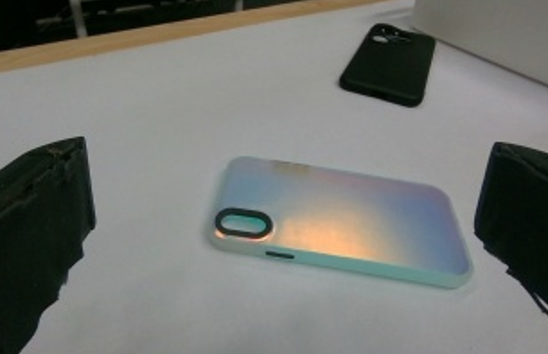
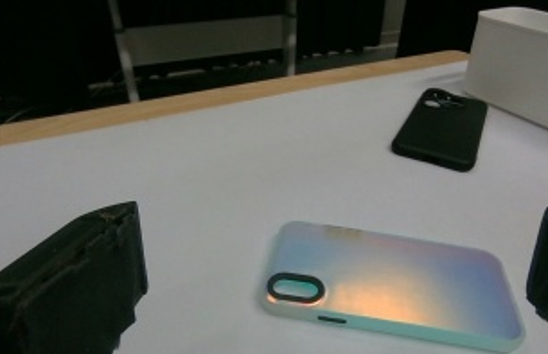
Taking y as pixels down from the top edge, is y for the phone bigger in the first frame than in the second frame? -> No
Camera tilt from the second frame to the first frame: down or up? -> Down
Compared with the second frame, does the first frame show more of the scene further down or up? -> Down
